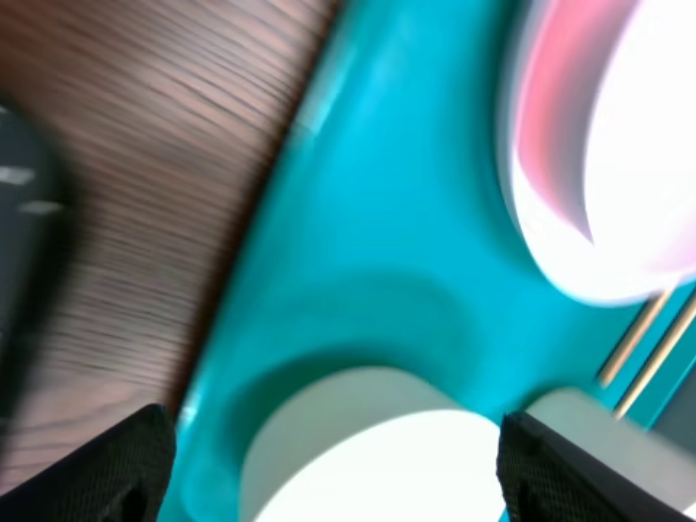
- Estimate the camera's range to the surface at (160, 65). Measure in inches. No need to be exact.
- 5 in.
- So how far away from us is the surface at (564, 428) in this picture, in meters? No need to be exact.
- 0.24 m.
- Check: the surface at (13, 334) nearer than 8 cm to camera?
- No.
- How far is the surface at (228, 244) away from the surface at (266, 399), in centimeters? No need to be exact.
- 7 cm.
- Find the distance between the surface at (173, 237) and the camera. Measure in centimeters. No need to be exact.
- 15 cm.
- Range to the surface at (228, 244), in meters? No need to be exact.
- 0.16 m.
